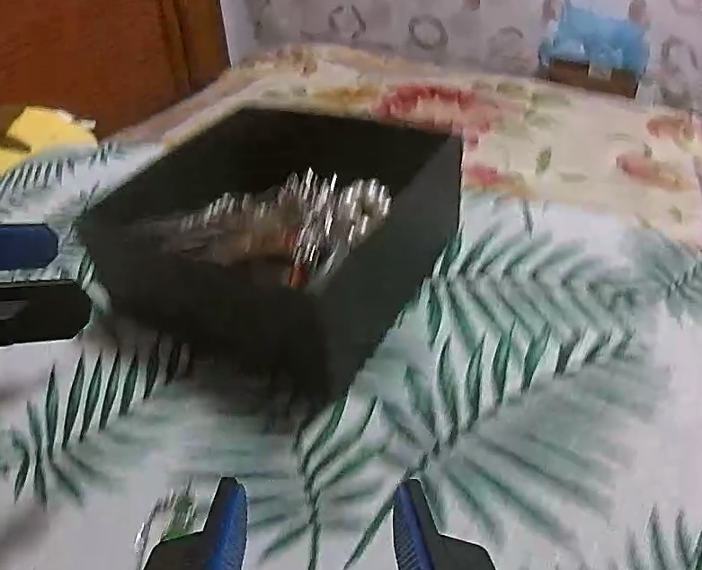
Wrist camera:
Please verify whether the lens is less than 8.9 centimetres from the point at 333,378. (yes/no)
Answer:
No
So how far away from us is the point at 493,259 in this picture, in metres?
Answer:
0.263 metres
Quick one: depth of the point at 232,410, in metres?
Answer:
0.205 metres
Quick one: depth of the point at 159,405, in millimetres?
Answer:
210 millimetres
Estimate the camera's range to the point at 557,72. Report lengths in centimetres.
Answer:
167.5 centimetres
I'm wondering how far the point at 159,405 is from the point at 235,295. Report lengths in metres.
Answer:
0.061 metres
